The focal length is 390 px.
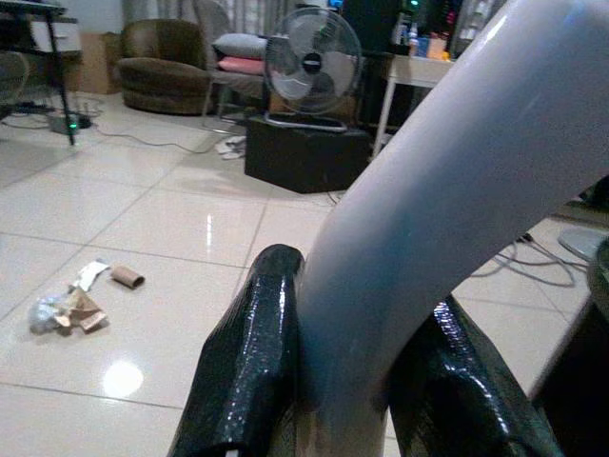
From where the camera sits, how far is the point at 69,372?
0.802 m

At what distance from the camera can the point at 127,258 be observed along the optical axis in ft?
3.854

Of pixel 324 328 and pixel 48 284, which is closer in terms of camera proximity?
pixel 324 328

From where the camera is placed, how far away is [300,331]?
0.070 m

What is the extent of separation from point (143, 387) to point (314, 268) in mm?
861

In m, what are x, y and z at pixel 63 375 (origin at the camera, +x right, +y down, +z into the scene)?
(-0.495, 0.312, 0.793)

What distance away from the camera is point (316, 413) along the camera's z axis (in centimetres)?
7.2

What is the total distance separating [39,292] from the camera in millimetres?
997

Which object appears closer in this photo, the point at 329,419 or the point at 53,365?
the point at 329,419

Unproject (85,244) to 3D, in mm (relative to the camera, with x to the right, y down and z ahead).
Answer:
(-690, 63, 1214)

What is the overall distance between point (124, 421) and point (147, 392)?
0.068 meters

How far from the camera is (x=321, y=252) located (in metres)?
0.069

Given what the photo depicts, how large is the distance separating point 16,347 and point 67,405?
0.697 feet

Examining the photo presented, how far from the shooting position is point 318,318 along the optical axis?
0.220 ft

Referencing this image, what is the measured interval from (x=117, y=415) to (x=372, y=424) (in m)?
0.824

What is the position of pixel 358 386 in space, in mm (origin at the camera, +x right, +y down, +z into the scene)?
(10, 28, 67)

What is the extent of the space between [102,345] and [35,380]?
13.2 centimetres

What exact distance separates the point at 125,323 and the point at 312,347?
3.277ft

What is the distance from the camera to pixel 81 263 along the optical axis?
1.127 meters

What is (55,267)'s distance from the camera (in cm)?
109.4
